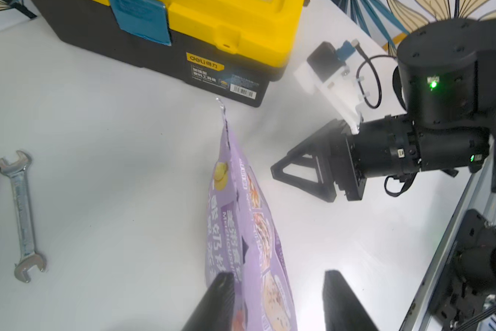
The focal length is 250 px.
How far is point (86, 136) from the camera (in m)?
0.350
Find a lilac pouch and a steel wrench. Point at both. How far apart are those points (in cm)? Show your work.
Lilac pouch: at (244, 250), depth ≈ 16.7 cm
Steel wrench: at (14, 170), depth ≈ 31.0 cm
Offset across the image ≈ 30.8 cm
Depth offset = 31.0 - 16.7 = 14.3 cm
Distance = sqrt(offset across the image^2 + depth offset^2) = sqrt(30.8^2 + 14.3^2) = 34.0 cm
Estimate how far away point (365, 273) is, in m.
0.375
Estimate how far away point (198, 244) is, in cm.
33.4
